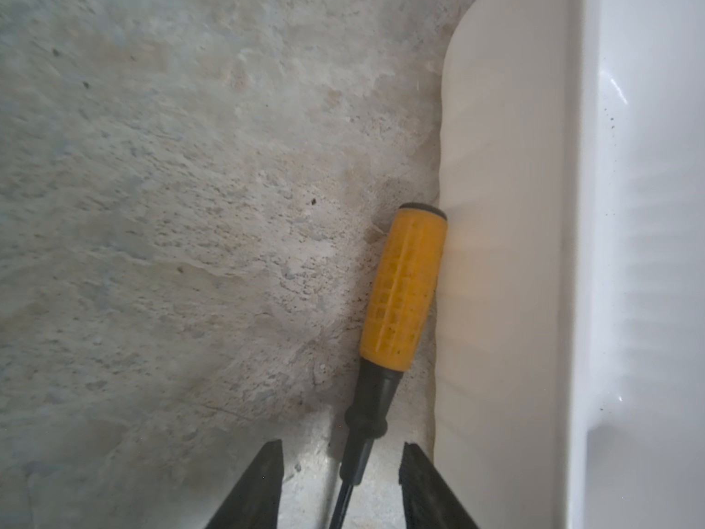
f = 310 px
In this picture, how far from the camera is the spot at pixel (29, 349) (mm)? 82 millimetres
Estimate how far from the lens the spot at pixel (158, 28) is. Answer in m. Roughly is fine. 0.09 metres
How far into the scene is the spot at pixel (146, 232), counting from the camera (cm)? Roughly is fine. 9 centimetres
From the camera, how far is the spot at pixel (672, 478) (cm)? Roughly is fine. 15 centimetres
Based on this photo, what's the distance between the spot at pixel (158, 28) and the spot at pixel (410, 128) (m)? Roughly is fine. 0.09 metres
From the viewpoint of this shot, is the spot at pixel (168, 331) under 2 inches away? nope
